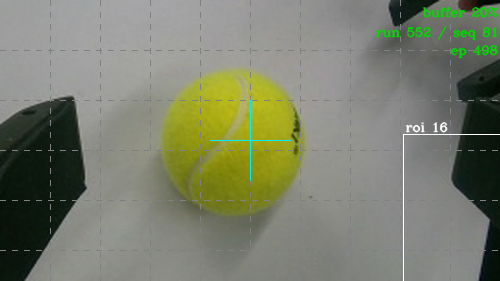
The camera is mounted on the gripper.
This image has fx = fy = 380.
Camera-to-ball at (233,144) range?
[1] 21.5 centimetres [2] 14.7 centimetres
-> [2]
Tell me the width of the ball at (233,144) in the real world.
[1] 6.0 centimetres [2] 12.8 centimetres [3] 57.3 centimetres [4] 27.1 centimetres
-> [1]
